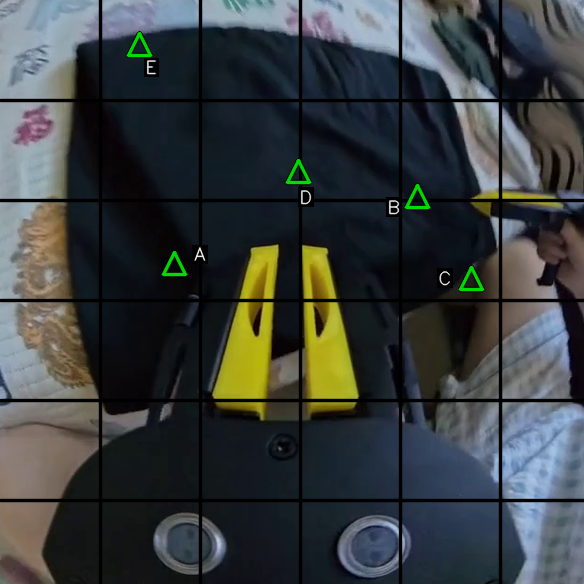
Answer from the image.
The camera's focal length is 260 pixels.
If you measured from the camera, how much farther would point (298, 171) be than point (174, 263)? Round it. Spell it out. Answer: four centimetres
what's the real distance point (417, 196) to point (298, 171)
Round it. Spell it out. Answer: seventeen centimetres
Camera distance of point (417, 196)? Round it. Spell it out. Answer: thirty-one centimetres
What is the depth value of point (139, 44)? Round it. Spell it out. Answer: seventeen centimetres
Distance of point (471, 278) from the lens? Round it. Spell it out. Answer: fifty-one centimetres
